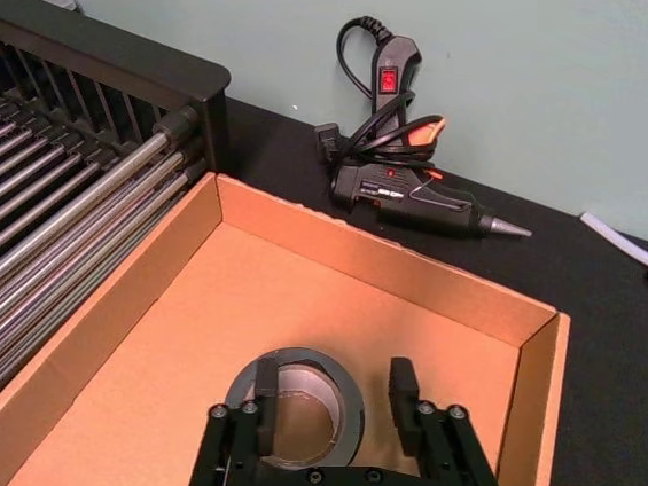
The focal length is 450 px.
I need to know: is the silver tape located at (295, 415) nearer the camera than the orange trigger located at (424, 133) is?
yes
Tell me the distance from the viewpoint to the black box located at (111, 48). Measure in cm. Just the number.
24.6
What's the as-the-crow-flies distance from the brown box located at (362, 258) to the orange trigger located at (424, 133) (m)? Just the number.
0.085
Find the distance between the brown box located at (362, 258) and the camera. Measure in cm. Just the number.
24.9
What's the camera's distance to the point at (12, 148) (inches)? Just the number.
11.9
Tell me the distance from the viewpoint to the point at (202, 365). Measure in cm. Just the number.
22.7
